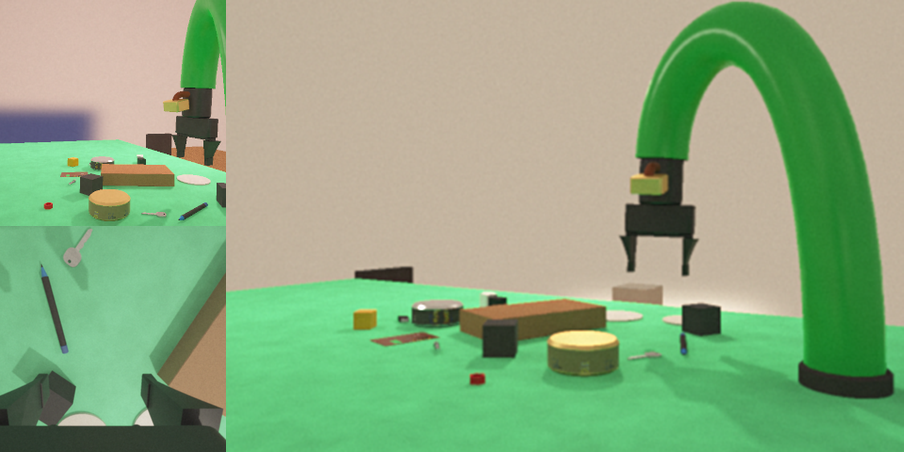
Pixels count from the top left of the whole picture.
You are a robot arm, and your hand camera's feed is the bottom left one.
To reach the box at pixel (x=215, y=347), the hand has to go right.
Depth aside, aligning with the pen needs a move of 2.0 inches to the left and 2.2 inches up.
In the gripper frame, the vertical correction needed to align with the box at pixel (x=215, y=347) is 0.5 inches up.
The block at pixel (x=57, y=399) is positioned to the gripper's left.
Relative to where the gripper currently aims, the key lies 0.9 inches to the left and 4.9 inches up.
